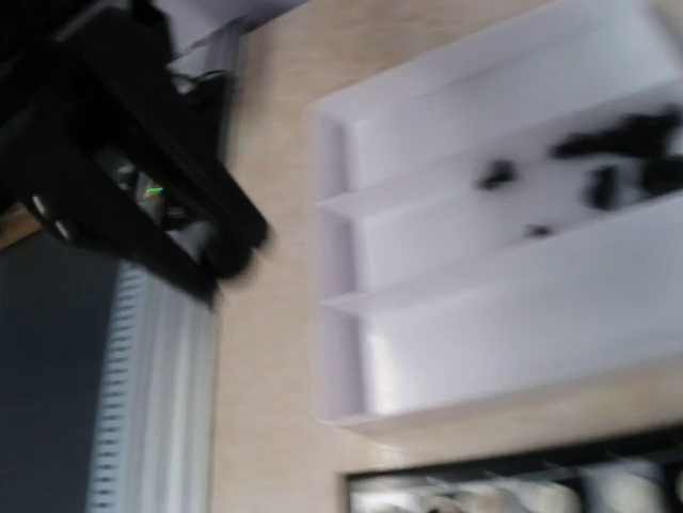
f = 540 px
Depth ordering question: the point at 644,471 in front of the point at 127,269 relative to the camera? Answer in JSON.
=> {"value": true}
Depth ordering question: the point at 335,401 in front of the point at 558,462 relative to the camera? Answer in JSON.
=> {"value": false}
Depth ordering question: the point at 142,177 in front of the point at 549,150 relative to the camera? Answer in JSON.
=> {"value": false}
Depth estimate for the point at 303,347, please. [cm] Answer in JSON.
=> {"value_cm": 38.5}
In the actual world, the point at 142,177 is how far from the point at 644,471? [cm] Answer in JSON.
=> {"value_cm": 55.6}
